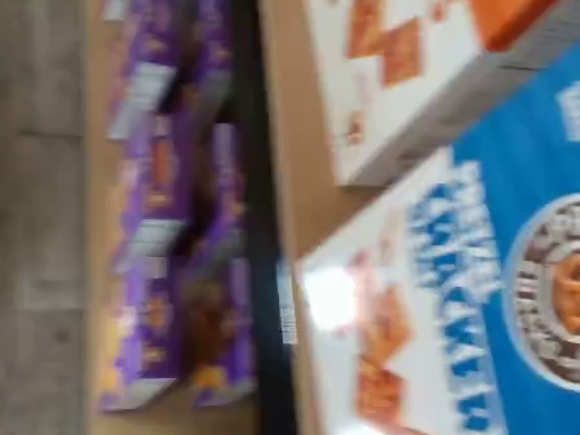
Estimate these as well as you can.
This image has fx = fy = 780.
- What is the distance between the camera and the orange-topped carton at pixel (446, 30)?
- Somewhere near 13.4 inches.
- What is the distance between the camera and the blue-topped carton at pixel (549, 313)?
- Somewhere near 9.3 inches.
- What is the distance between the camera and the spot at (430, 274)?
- Somewhere near 11.5 inches.
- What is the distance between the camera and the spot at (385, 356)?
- Somewhere near 12.5 inches.
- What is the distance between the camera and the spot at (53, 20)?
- Somewhere near 49.7 inches.
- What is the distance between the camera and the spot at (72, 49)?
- Somewhere near 49.3 inches.
